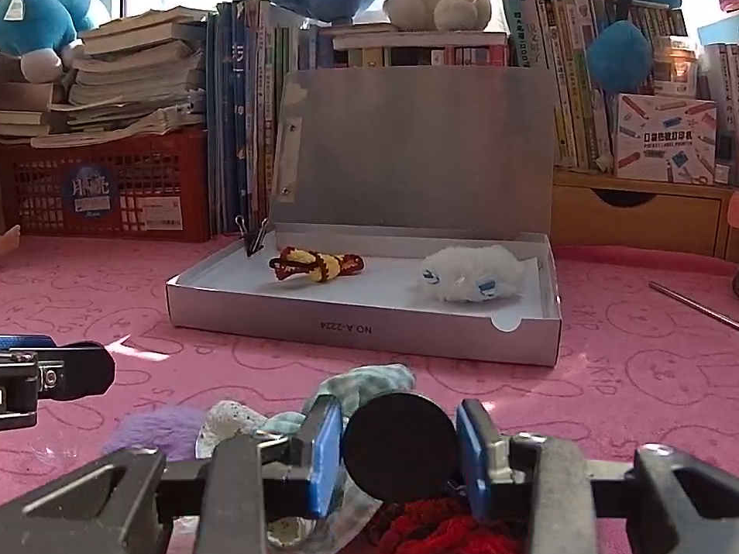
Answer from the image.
[request] To line the white fluffy plush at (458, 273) up horizontally with the yellow-and-red crochet toy in the image, which way should it not slide, right or left?
[reply] right
[request] Measuring horizontal pixel position from the image's left edge, is the yellow-and-red crochet toy nearer to that edge than the white fluffy plush?
[reply] yes
